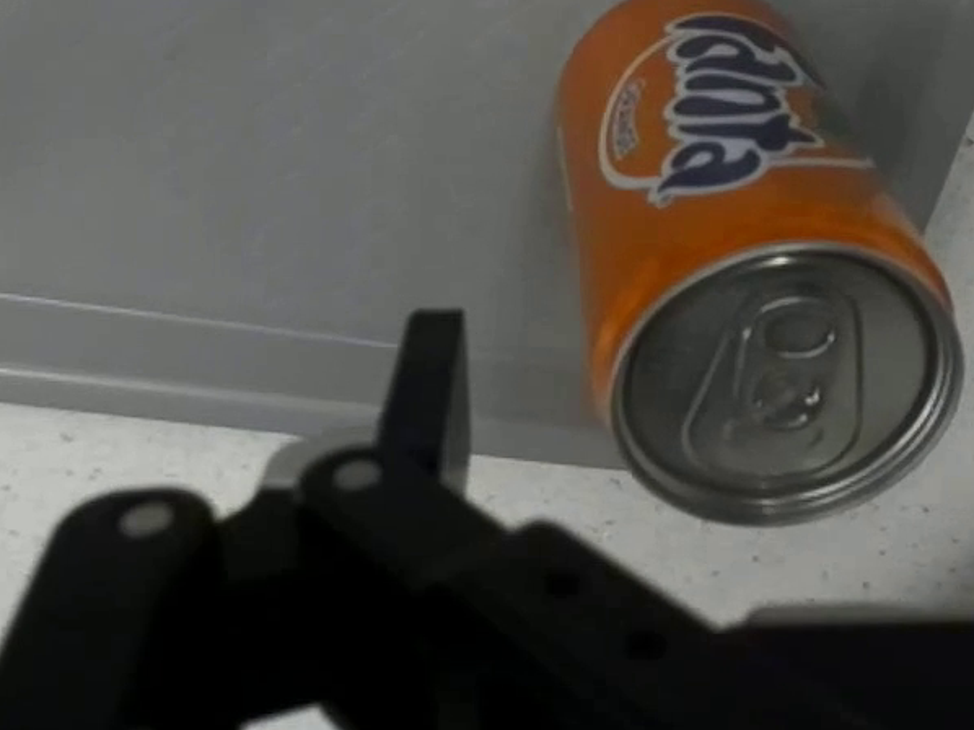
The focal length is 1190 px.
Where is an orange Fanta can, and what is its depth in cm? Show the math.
Position in the image: (691, 196)
Opposite edges: (587, 347), (877, 170)
Size in pixels = sqrt((877 - 587)^2 + (347 - 170)^2) = 340 px
True size: about 5.4 cm
Distance = focal length * true size / size in pixels = 1190 * 5.4 / 340 = 18.9 cm
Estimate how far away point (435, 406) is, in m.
0.130
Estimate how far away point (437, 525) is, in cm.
10.3
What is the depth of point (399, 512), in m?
0.106
